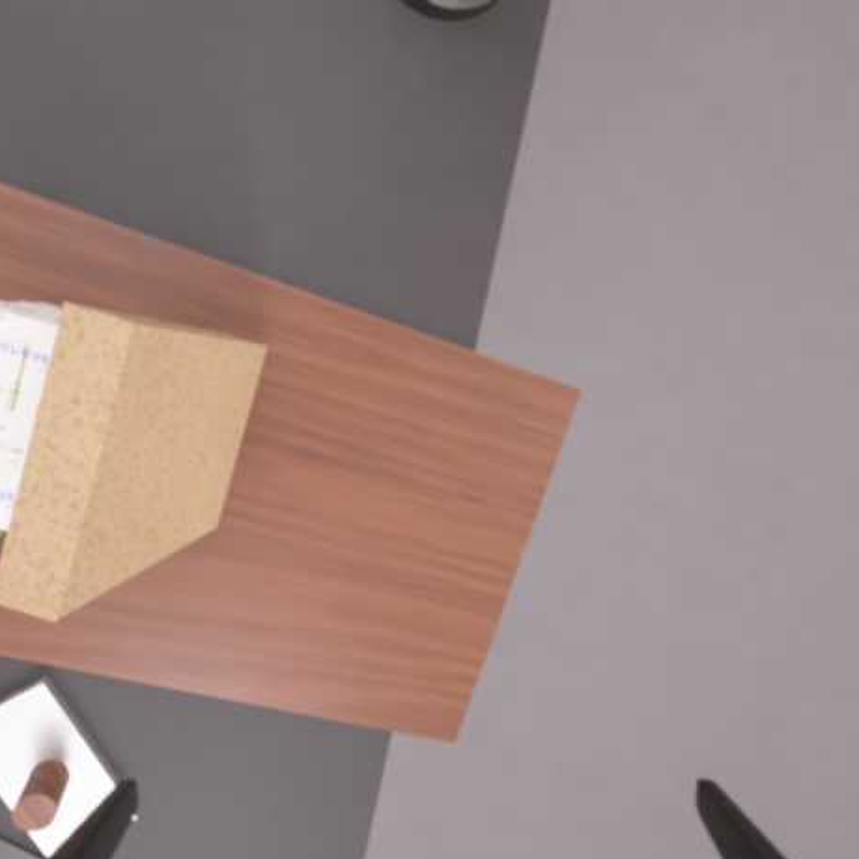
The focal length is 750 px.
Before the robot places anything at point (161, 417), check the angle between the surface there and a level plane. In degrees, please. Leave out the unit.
73
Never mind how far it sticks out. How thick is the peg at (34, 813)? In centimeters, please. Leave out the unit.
2.3
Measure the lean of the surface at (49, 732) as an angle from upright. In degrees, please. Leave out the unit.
90
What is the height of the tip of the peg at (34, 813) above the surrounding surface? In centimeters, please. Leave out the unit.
3.4
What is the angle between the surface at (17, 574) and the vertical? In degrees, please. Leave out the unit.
73
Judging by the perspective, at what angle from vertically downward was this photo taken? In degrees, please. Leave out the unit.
16
